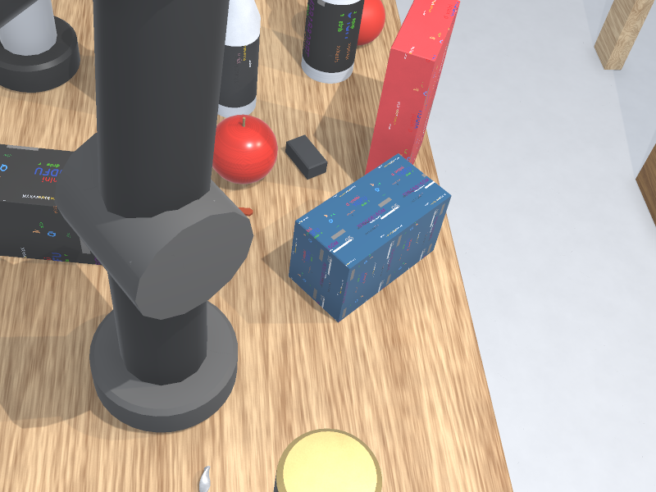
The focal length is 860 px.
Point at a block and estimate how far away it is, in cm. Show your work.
Location: (306, 157)
Endpoints: (292, 139), (320, 174)
Size in the image = √((320 - 292)² + (174 - 139)²) = 45 px
True size ≈ 4.5 cm
Depth = focal length × true size / size in the image = 860 × 4.5 / 45 = 86.0 cm
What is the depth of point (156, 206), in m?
0.49
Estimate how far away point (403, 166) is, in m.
0.76
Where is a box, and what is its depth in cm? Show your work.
Location: (366, 235)
Endpoints: (298, 285), (434, 182)
Size in the image = √((434 - 298)² + (285 - 182)²) = 171 px
True size ≈ 14.9 cm
Depth = focal length × true size / size in the image = 860 × 14.9 / 171 = 74.9 cm
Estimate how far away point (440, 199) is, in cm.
73.9
